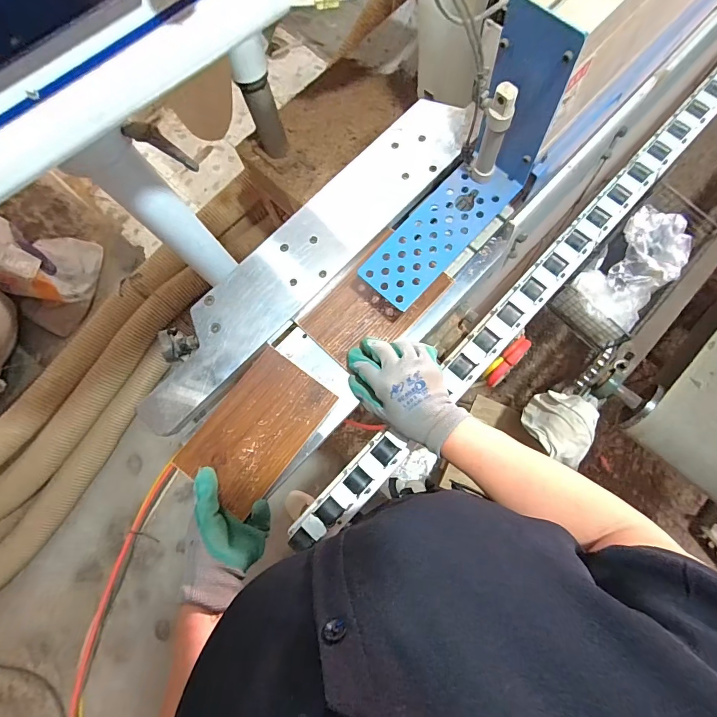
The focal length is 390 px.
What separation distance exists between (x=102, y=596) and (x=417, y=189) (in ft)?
5.595

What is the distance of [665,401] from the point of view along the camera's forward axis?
0.646 m

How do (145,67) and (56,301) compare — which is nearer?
(145,67)

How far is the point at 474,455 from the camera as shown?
396mm

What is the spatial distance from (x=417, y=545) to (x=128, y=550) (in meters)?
1.554

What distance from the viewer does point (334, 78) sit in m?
1.045

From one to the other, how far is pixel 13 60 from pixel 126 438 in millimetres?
1513

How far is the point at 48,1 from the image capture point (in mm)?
286

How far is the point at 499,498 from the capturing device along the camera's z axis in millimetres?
378

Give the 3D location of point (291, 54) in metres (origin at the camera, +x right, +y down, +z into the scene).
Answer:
(-0.285, -1.361, 1.863)

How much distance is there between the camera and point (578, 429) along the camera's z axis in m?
0.728

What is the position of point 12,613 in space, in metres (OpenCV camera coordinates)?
(-1.217, 0.915, 1.440)

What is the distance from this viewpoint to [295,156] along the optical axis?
99.2 centimetres

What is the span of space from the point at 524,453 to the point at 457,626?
225 millimetres

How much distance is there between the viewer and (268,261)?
20.99 inches

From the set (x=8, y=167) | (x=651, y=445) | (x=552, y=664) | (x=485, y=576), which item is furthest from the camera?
(x=651, y=445)

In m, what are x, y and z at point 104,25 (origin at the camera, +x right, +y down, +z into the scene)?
(-0.180, -0.238, 0.312)

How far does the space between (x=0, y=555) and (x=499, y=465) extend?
1831 millimetres

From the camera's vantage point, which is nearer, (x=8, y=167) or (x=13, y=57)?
(x=13, y=57)

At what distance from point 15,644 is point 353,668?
189.3cm

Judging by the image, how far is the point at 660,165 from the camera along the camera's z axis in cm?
53.0

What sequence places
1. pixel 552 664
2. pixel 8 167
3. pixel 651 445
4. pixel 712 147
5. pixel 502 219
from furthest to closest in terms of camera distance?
pixel 712 147 > pixel 651 445 > pixel 502 219 > pixel 8 167 > pixel 552 664

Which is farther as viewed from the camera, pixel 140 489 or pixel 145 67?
pixel 140 489
